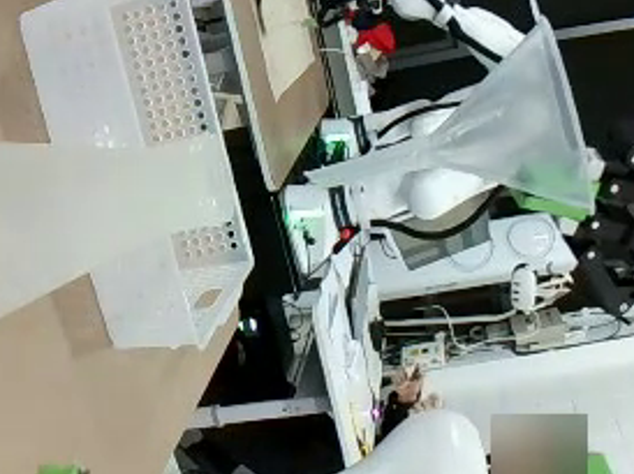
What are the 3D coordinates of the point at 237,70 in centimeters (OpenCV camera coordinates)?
(-18.1, -37.8, 187.3)

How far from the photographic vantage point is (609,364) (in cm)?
452.7

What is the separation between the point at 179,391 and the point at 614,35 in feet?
13.623

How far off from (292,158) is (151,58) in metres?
1.340

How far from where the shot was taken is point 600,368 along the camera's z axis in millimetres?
4491

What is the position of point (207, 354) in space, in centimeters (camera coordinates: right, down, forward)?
(-11.4, 12.2, 85.9)

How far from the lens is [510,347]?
4883 mm

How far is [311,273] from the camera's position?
2087mm

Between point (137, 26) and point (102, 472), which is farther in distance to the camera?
point (137, 26)

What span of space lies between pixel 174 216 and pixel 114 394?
26.9 centimetres

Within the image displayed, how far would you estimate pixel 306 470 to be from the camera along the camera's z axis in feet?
8.055

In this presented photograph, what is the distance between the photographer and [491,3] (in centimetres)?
437.7

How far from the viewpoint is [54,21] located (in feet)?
1.854

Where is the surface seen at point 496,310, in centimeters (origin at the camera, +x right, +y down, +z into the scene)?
(103.6, 42.7, 475.9)

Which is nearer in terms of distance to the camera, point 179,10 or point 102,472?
point 102,472

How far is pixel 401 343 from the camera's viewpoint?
4985 mm

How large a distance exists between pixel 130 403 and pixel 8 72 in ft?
0.912

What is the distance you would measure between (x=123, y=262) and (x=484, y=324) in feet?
14.470

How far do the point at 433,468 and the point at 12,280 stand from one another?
0.571 metres

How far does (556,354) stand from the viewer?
15.581ft
